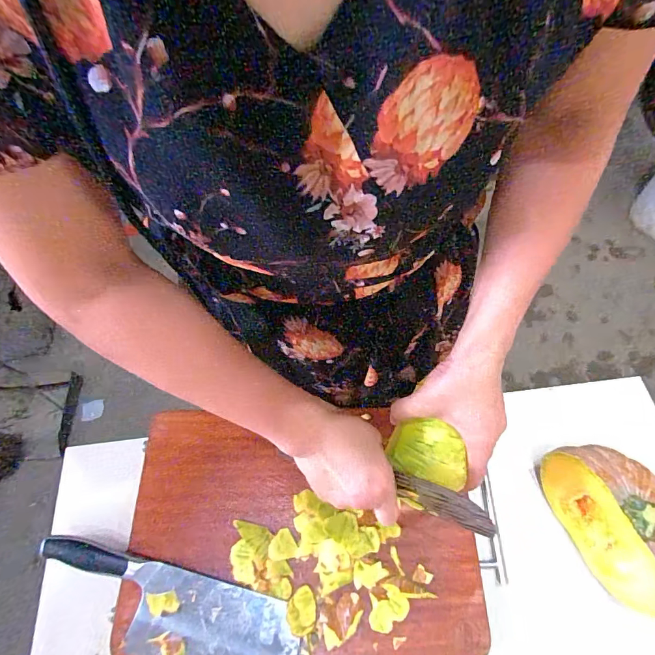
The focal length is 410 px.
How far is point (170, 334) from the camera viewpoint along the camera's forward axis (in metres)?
0.314

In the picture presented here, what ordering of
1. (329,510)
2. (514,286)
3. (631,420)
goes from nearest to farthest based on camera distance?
1. (514,286)
2. (329,510)
3. (631,420)

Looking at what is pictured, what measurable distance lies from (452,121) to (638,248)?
161.7 cm

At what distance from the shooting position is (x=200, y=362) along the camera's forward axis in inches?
12.91

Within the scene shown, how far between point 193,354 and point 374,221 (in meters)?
0.192

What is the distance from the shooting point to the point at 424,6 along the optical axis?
0.141 m

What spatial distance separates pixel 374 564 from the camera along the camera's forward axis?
0.425 metres

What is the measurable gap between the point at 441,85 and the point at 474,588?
1.552ft

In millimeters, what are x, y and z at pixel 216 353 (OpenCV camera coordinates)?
(-92, 22, 335)

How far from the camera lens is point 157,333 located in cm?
30.7

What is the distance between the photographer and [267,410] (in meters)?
0.349

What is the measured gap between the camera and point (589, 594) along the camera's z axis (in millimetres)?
470

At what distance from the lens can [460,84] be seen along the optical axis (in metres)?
0.158

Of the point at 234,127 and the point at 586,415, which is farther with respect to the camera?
the point at 586,415

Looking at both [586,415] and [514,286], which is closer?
[514,286]

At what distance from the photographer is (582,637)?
0.441 meters

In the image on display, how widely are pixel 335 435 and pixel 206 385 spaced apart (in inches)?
4.73

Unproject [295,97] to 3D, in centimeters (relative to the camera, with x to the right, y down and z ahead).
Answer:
(-1.3, -9.1, 16.7)

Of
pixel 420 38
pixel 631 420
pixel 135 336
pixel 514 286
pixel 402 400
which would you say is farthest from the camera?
pixel 631 420

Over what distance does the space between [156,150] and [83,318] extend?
156mm

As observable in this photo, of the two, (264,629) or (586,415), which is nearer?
(264,629)

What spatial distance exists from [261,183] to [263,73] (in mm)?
40

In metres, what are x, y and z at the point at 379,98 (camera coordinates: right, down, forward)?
(0.021, -0.090, 0.164)
